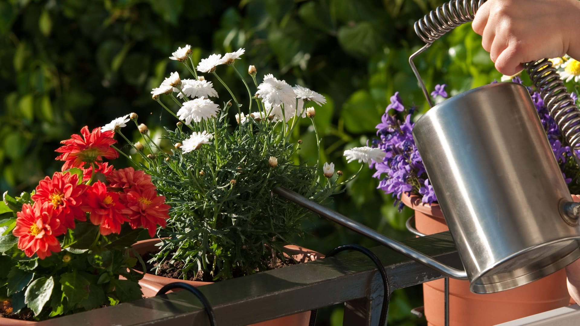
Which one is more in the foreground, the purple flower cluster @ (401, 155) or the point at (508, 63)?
The point at (508, 63)

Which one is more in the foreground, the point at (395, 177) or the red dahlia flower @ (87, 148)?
The red dahlia flower @ (87, 148)

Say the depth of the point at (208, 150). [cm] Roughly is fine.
93 cm

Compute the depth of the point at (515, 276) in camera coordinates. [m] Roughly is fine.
0.76 m

